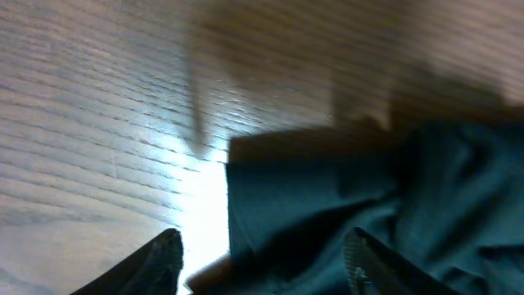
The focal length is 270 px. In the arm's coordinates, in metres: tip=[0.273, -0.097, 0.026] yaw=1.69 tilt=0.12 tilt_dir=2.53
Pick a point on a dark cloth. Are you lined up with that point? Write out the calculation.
Dark cloth: pixel (430, 195)
Spot straight below the gripper: (258, 203)
Error right in the picture ≈ 0.063 m
Error up in the picture ≈ 0.015 m
Picture right, in the arm's axes = (cos(yaw), sin(yaw)) = (cos(1.69), sin(1.69)) = (-0.119, 0.993)
Picture up, in the arm's axes = (-sin(yaw), cos(yaw)) = (-0.993, -0.119)
Move = error right · picture right + error up · picture up = 0.063 · (-0.119, 0.993) + 0.015 · (-0.993, -0.119) = (-0.022, 0.061) m
New position = tip + move = (0.273, -0.097) + (-0.022, 0.061) = (0.251, -0.036) m
Length of the move = √((-0.022)² + 0.061²) = 0.065 m
Lined up (within 0.02 m)? 0.065 ≥ 0.02, so no
